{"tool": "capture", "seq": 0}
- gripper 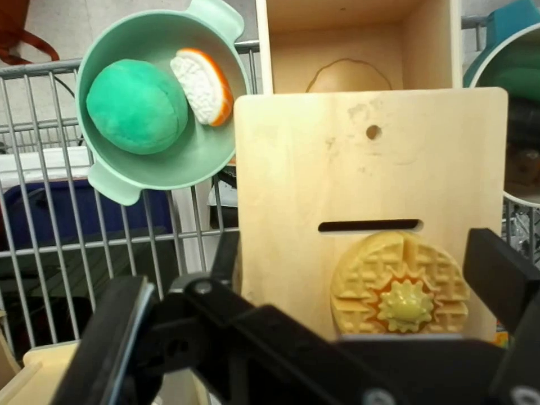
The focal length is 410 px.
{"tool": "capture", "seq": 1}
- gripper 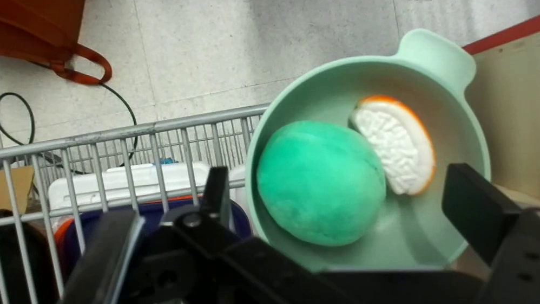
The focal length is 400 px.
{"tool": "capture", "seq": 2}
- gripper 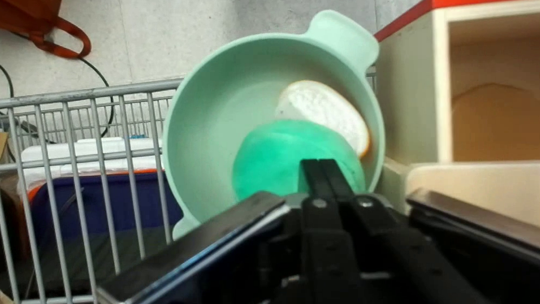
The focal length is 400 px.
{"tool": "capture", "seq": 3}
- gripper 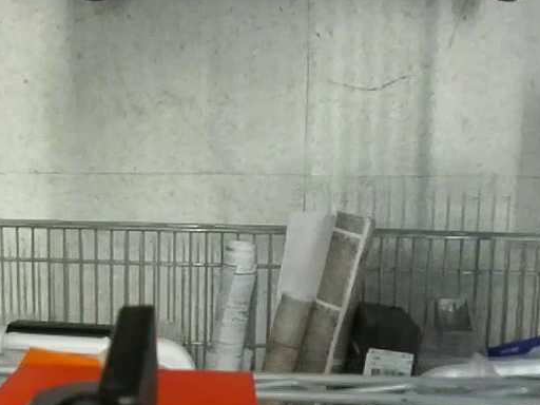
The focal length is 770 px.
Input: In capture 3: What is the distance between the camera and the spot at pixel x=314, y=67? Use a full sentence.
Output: The z-distance from the camera to the spot at pixel x=314, y=67 is 106.4 cm.
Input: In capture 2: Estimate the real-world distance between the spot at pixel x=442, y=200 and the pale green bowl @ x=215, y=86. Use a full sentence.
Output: Going straight from the spot at pixel x=442, y=200 to the pale green bowl @ x=215, y=86 covers 14.1 cm.
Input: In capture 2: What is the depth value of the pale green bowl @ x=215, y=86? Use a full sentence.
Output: Along the camera's viewing axis, the pale green bowl @ x=215, y=86 is 22.8 cm out.
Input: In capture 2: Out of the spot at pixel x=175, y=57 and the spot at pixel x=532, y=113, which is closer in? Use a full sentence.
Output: For the spot at pixel x=175, y=57 versus the spot at pixel x=532, y=113, closer to the camera is the spot at pixel x=532, y=113.
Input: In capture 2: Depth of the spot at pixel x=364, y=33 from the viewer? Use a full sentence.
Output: From where the picture was taken, the spot at pixel x=364, y=33 is about 20.3 cm away.
